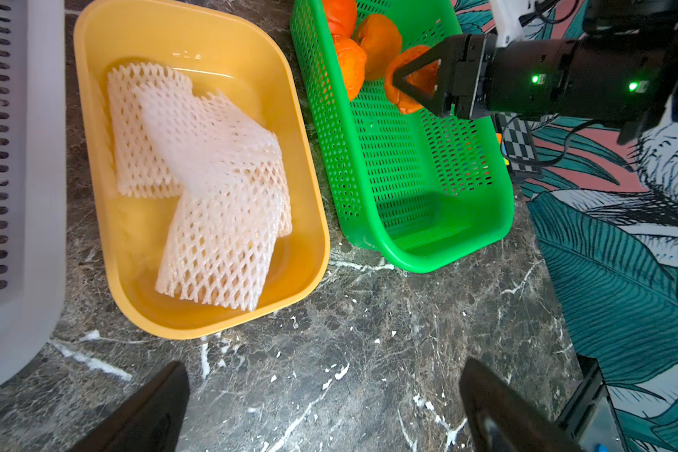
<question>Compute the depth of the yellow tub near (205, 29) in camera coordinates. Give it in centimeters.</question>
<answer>25.3</answer>
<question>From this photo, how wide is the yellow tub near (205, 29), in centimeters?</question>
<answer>16.3</answer>
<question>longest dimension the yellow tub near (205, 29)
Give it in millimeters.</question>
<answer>246</answer>
